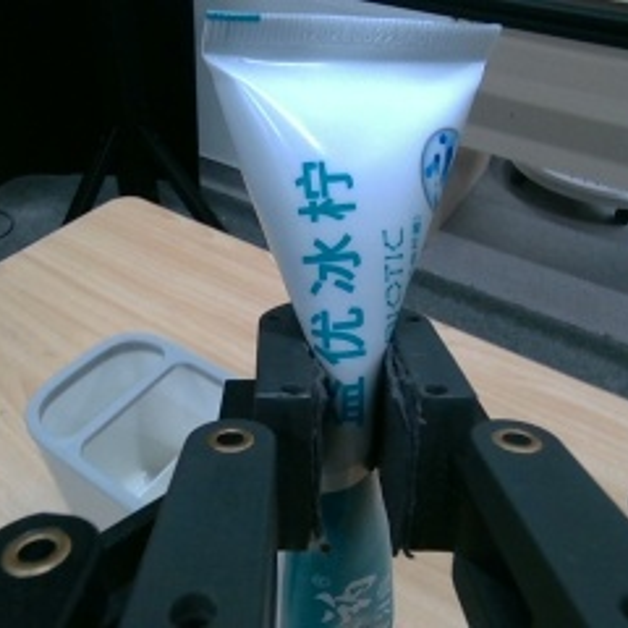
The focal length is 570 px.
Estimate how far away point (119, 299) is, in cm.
48.6
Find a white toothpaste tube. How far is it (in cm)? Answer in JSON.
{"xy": [346, 90], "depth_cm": 7.8}
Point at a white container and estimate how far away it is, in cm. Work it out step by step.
Pixel: (116, 412)
Opposite edges: (63, 496), (168, 343)
Apparent size = sqrt((168 - 63)^2 + (496 - 343)^2) = 186 px
True size ≈ 8.7 cm
Depth = focal length * true size / apparent size = 570 * 8.7 / 186 = 26.7 cm
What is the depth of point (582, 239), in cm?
163.5
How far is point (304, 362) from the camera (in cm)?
8.5
